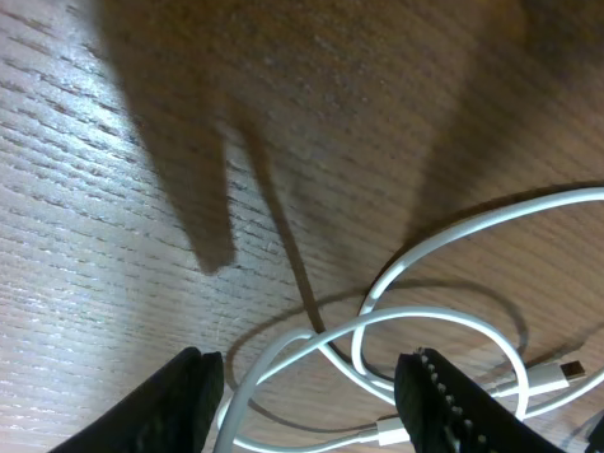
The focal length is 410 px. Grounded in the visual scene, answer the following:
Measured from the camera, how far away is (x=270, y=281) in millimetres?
106

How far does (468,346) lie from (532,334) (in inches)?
0.88

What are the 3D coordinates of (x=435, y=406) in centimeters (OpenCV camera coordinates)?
(2.6, 3.5, 8.0)

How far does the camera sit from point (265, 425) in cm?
16.2

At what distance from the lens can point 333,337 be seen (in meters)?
0.117

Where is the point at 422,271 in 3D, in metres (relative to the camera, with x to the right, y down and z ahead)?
(0.033, 0.012, 0.111)

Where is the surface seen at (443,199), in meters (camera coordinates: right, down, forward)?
(0.032, -0.006, 0.094)

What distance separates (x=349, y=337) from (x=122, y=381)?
72 millimetres

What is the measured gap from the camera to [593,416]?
0.660 ft

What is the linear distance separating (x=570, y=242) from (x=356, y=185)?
66 mm

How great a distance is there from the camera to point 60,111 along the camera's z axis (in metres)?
0.071

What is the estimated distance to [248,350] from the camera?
0.413 ft

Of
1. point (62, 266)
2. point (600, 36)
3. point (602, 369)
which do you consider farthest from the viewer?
point (602, 369)

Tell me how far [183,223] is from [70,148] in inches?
1.02

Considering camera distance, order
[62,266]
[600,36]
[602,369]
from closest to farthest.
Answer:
[600,36] < [62,266] < [602,369]

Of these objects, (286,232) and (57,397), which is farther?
(57,397)

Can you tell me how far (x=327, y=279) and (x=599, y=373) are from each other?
13.2cm

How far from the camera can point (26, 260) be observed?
92mm

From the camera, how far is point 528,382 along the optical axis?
5.76 inches

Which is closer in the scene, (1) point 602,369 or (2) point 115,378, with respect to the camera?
(2) point 115,378

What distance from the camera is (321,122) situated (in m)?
0.078

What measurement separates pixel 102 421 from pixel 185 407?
23 millimetres
